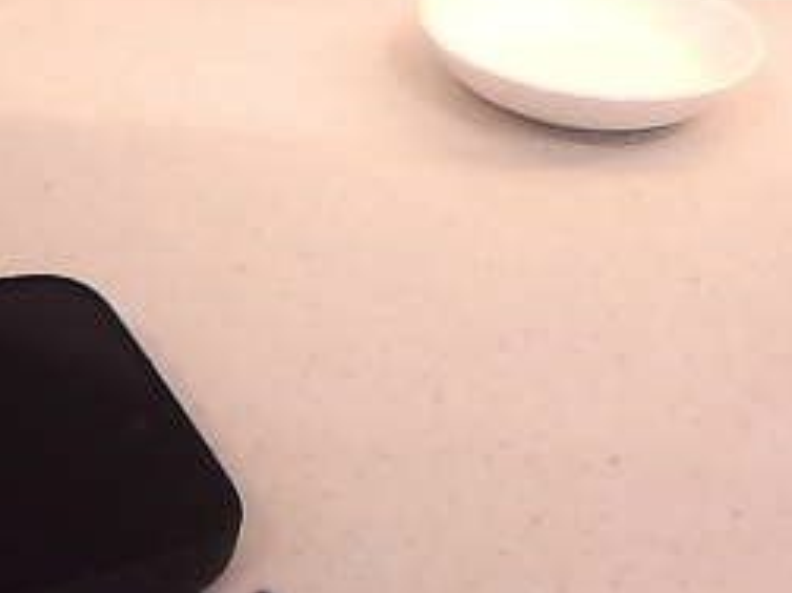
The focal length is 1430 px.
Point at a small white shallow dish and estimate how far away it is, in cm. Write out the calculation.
Position in the image: (588, 39)
Opposite edges: (416, 18), (753, 74)
Size in the image = √((753 − 416)² + (74 − 18)²) = 342 px
Real size ≈ 9.7 cm
Distance from the camera = focal length × real size / size in the image = 1430 × 9.7 / 342 = 40.6 cm
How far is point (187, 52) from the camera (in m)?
0.437
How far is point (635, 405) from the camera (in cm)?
29.8
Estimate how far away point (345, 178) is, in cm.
37.4
